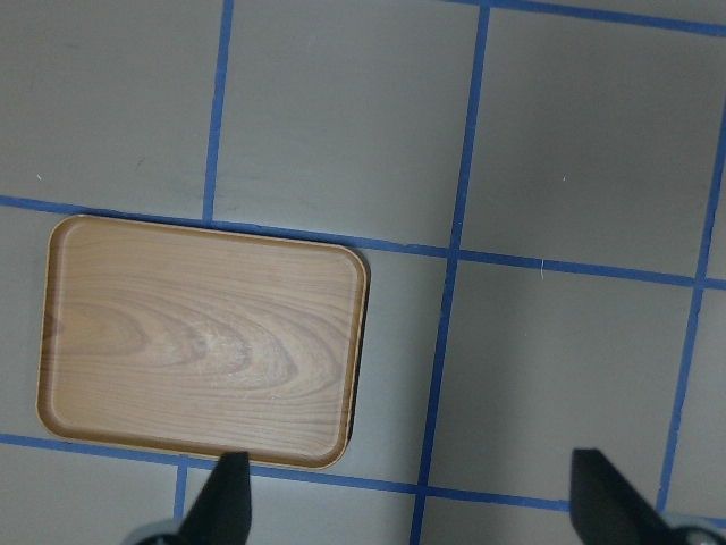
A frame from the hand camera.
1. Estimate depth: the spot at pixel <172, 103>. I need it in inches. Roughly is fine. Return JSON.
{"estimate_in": 20}
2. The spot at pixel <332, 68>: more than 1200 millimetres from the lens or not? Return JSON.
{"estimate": false}
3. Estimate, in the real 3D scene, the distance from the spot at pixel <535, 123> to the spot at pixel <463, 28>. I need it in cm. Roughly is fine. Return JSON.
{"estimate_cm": 11}
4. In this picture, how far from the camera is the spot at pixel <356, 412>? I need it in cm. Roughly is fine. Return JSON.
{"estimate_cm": 53}
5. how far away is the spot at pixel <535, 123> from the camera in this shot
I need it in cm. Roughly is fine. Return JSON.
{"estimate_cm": 50}
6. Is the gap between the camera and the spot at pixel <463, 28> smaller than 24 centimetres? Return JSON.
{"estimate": false}
